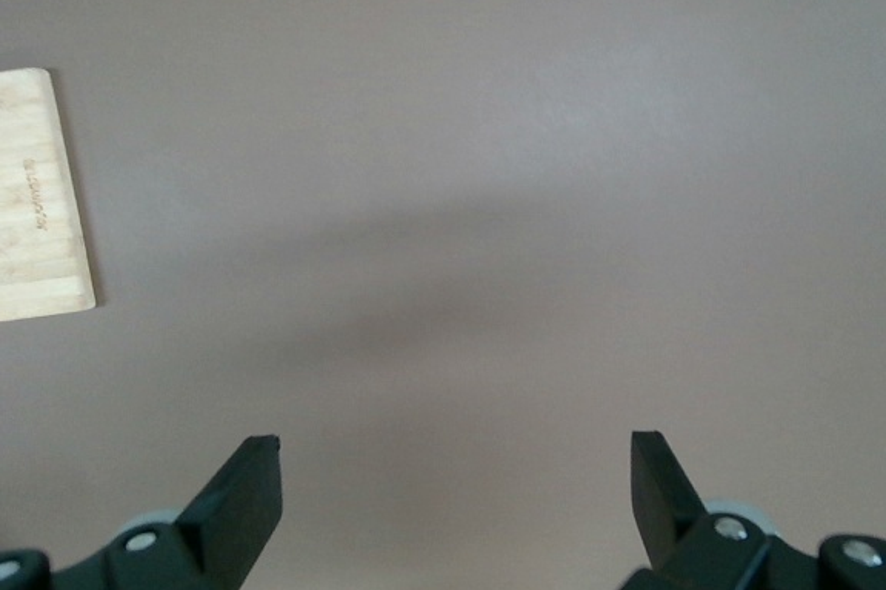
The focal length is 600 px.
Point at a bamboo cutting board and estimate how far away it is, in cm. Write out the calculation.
Location: (46, 278)
Edge pixels: (47, 74), (47, 314)
Span in the image = 314 - 74 = 240 px
True span ≈ 23.8 cm
Depth = focal length * true span / span in the image = 600 * 23.8 / 240 = 59.5 cm
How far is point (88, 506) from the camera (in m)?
0.627
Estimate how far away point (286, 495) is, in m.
0.619
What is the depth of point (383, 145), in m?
0.575
